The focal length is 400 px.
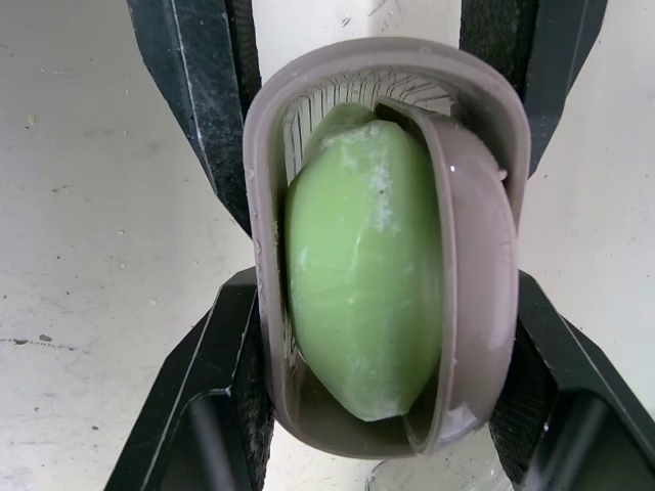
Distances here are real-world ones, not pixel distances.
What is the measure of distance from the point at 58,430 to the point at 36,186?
92mm

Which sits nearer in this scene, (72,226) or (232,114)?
(232,114)

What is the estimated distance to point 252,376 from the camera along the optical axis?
0.065m

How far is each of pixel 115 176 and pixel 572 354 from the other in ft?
0.444

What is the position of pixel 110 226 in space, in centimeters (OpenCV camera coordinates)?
(-7.5, -0.7, 13.6)

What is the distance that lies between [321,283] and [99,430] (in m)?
0.145

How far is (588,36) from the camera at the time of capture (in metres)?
0.061

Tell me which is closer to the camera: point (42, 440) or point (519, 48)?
point (519, 48)

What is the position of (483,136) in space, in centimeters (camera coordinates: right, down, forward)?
(2.6, -1.8, 6.7)

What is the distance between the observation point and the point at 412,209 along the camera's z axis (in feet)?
0.180

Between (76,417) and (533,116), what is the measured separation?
0.580 feet

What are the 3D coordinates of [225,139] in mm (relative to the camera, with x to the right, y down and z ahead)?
(-16, -16, 61)

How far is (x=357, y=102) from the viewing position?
7.3cm

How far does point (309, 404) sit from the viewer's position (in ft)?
0.235

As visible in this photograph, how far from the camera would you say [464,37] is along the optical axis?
0.261ft

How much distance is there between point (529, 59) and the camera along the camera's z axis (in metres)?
0.061

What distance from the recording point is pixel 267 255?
0.060 metres

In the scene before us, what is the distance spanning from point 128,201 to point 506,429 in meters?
0.127

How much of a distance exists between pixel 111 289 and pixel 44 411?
0.055 meters

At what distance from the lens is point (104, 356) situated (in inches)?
5.75

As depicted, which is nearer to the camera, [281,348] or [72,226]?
[281,348]
